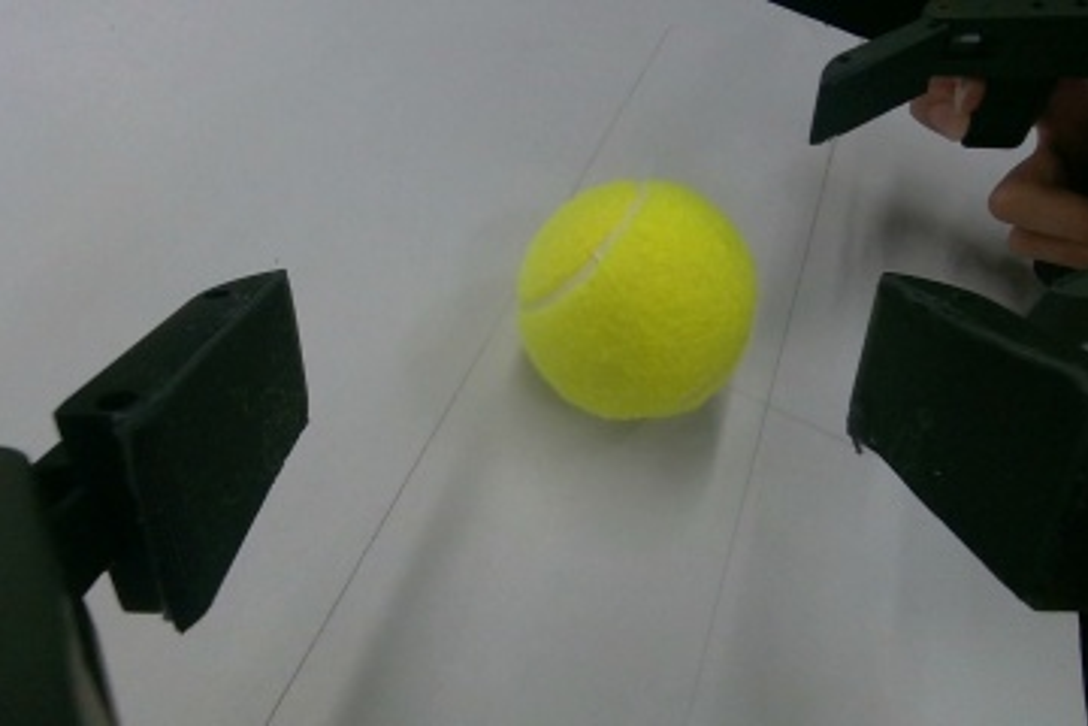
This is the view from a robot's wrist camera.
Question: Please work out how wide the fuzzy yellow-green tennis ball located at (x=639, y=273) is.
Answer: 62 mm.

